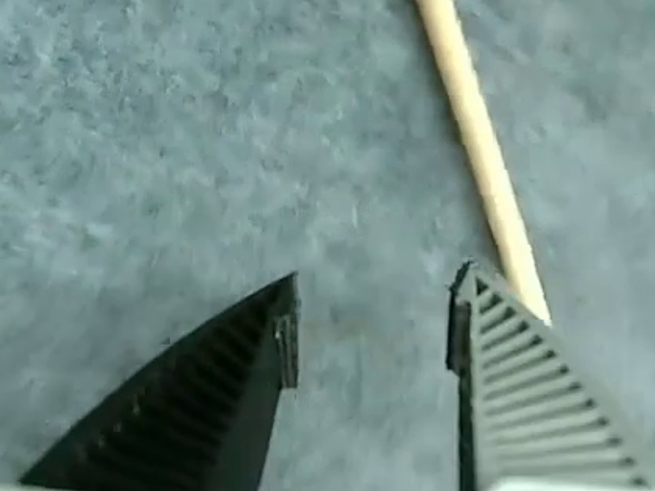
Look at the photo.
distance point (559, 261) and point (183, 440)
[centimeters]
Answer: A straight line from point (559, 261) to point (183, 440) would be 8.2 cm long.
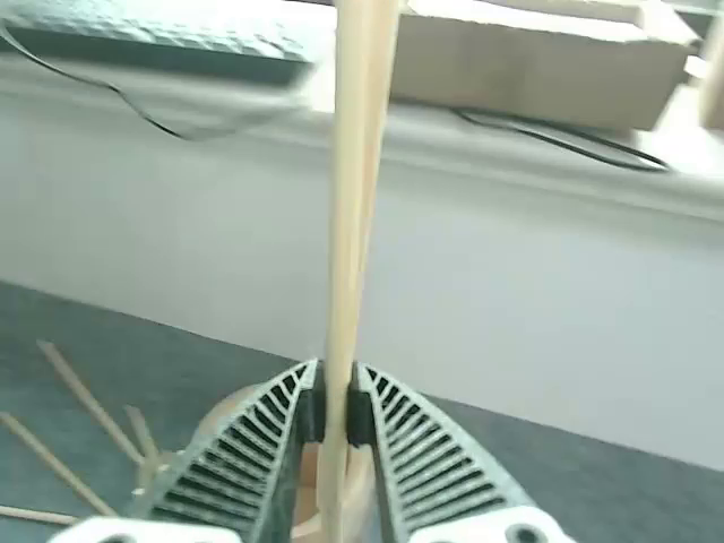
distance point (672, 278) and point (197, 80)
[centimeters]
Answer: A straight line from point (672, 278) to point (197, 80) would be 34.7 cm long.
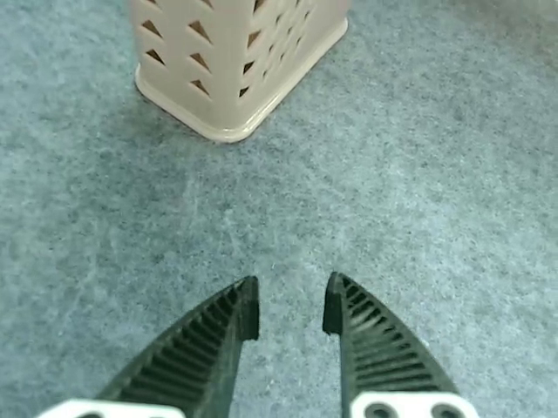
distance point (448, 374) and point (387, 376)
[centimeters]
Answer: A straight line from point (448, 374) to point (387, 376) would be 12.0 cm long.
